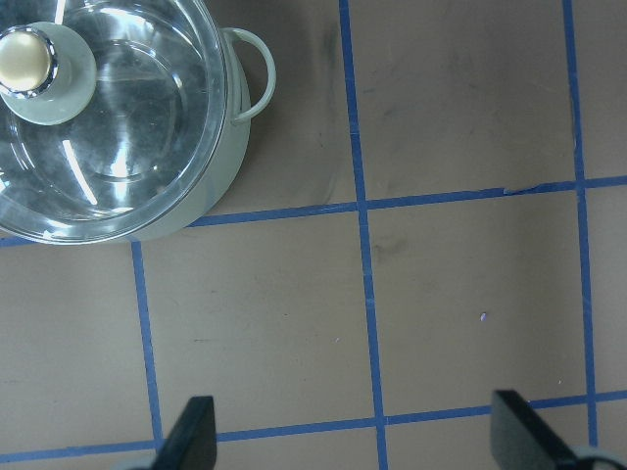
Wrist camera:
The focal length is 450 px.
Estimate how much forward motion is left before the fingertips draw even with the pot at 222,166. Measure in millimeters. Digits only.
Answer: 236
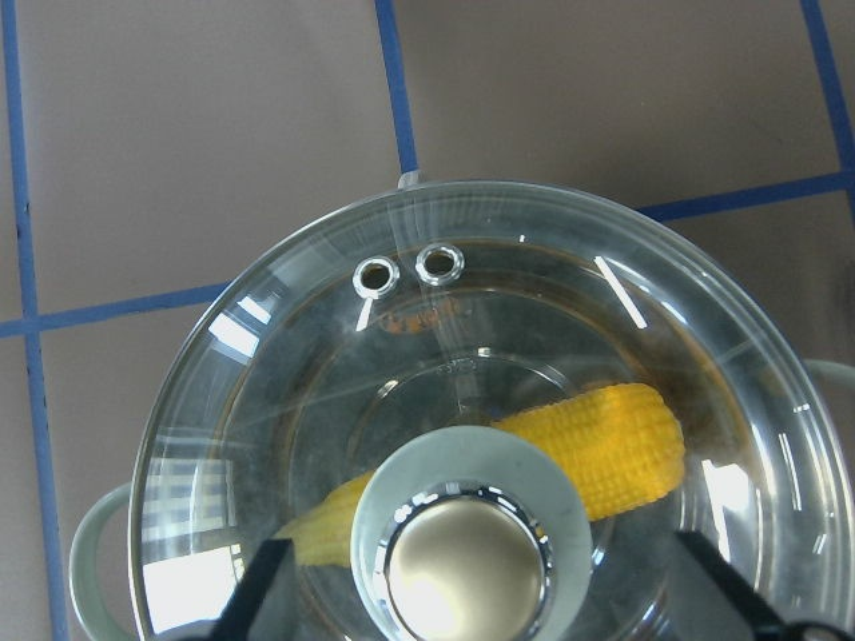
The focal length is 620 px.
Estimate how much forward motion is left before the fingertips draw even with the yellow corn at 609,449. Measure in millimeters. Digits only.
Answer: 82
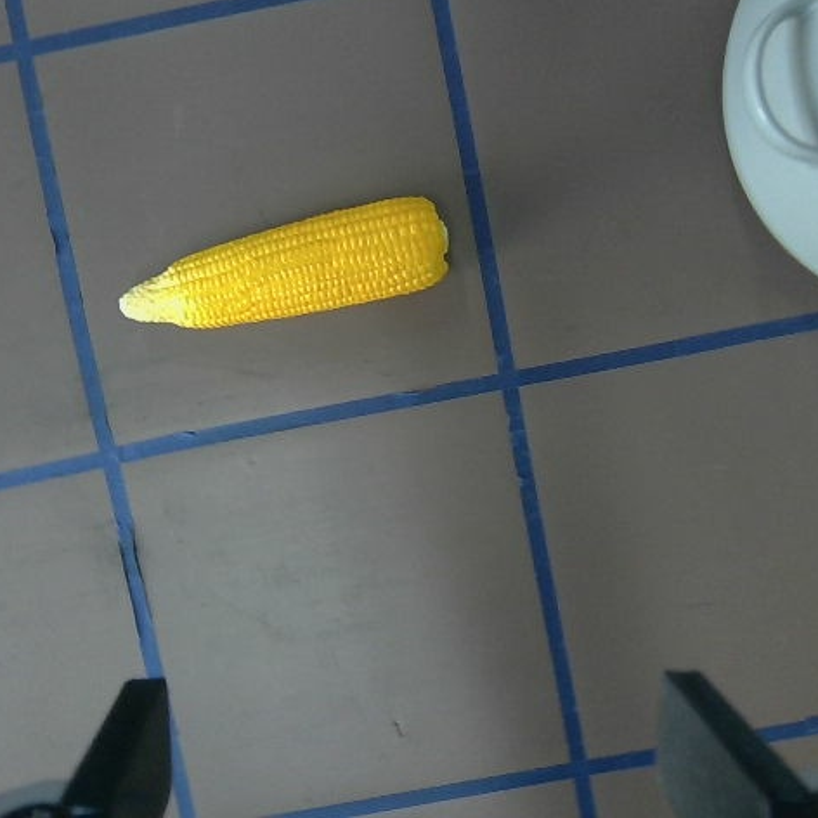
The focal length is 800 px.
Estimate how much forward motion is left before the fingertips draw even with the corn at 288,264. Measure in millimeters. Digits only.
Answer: 273
